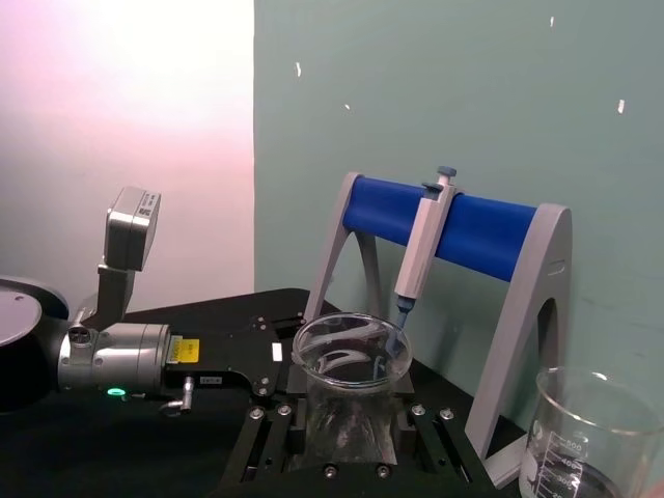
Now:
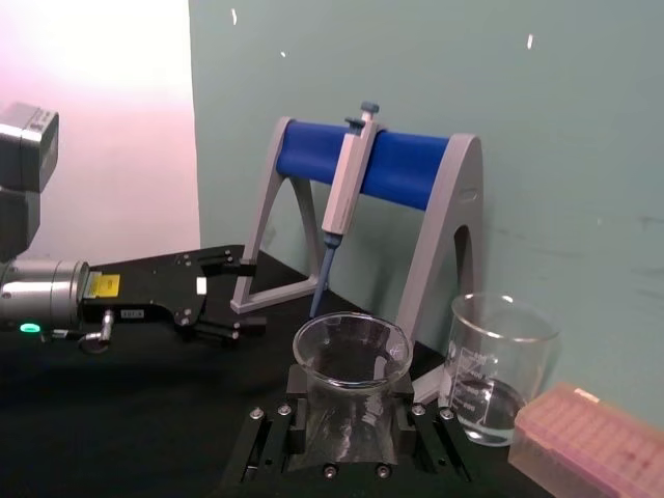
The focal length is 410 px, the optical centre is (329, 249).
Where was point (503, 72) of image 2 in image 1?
[589, 135]
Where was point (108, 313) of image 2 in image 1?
[189, 380]
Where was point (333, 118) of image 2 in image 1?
[398, 171]
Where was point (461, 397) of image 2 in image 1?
[548, 485]
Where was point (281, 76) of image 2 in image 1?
[345, 127]
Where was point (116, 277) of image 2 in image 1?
[196, 342]
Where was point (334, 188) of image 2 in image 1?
[409, 251]
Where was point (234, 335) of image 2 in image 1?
hidden
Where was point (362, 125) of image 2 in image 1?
[440, 189]
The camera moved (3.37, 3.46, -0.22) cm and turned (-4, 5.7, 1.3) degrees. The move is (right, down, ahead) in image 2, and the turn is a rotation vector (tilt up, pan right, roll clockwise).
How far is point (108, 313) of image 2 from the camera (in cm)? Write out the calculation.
Match in image 1: (189, 380)
Lens distortion: small
With the camera's turn undone = (189, 380) rotated by (4, -5.7, -1.3) degrees = (148, 357)
Shift in y = 357 - 313 = 44 px
Pixels from centre = 357 - 249 = 108 px
Depth = (focal length × move down - pixels from centre × move ahead) / shift = (410 × 3.46 - 108 × (-0.22)) / 44 = (1418.6 - (-23.76)) / 44 = 1442.36 / 44 = 32.8 cm
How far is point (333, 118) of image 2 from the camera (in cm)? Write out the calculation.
Match in image 1: (398, 171)
Lens distortion: small
With the camera's turn undone = (398, 171) rotated by (4, -5.7, -1.3) degrees = (355, 141)
Shift in y = 141 - 118 = 23 px
Pixels from centre = 141 - 249 = -108 px
Depth = (focal length × move down - pixels from centre × move ahead) / shift = (410 × 3.46 - (-108) × (-0.22)) / 23 = (1418.6 - 23.76) / 23 = 1394.84 / 23 = 60.6 cm
